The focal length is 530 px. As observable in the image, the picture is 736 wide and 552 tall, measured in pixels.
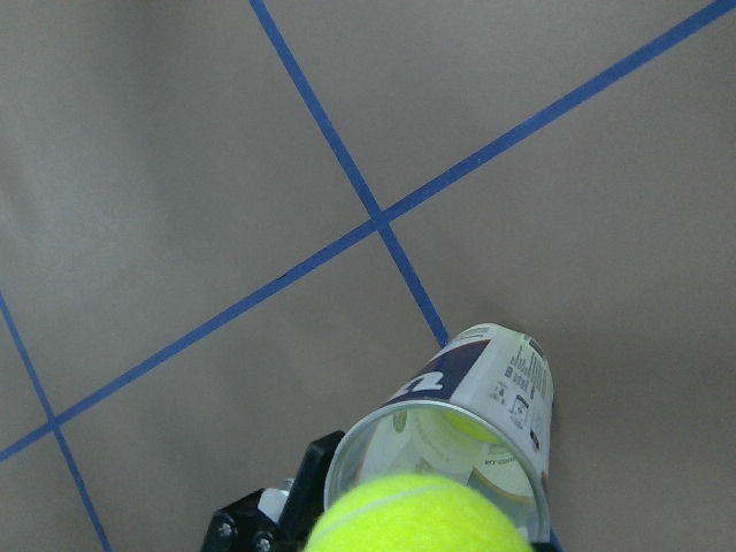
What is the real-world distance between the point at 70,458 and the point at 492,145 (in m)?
0.500

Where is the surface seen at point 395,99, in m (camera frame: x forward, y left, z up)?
(0.392, -0.020, 0.129)

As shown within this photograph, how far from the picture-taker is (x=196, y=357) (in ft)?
1.538

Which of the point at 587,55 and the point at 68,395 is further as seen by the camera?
the point at 68,395

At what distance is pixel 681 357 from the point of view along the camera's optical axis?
13.27 inches

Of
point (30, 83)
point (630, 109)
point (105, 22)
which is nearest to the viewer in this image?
point (630, 109)

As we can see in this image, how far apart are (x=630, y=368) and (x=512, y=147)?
16.7 centimetres

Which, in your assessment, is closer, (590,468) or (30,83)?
(590,468)

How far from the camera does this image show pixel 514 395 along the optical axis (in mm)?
217

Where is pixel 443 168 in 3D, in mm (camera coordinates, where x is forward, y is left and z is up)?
(383, -54, 76)

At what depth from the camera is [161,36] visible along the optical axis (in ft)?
1.508

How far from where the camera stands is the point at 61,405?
0.530m

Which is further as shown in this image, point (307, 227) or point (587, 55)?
point (307, 227)

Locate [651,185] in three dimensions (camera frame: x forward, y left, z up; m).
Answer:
(0.337, -0.180, 0.056)

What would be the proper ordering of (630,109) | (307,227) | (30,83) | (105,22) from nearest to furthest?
1. (630,109)
2. (307,227)
3. (105,22)
4. (30,83)

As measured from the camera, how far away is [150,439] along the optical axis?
1.618ft

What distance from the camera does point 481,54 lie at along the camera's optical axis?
36.9cm

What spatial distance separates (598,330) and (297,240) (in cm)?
23.2

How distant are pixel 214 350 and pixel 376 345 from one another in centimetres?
15.0

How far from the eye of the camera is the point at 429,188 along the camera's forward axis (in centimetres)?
38.7

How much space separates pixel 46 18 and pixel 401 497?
0.572 metres

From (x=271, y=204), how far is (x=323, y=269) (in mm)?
70

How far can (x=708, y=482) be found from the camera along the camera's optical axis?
336 mm
